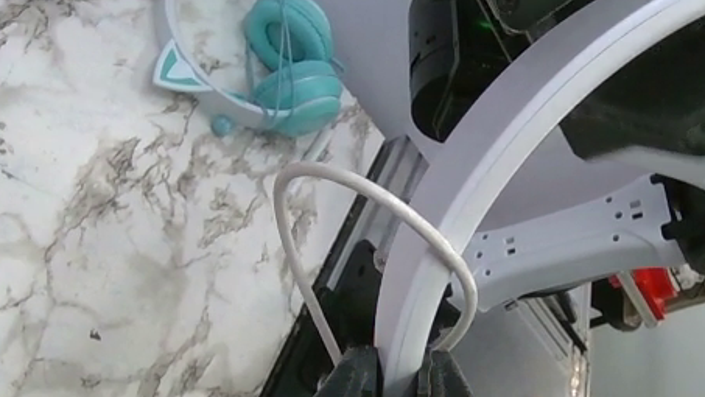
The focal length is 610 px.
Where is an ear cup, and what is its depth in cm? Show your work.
Pixel: (285, 7)
Edges: (247, 35), (328, 21)
Size in the image = √((328 - 247)² + (35 - 21)²) = 82 px
Actual size ≈ 8.5 cm
Depth = focal length · actual size / size in the image = 610 · 8.5 / 82 = 63.2 cm
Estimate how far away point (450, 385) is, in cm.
11.3
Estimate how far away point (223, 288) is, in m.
0.529
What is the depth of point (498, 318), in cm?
92.3
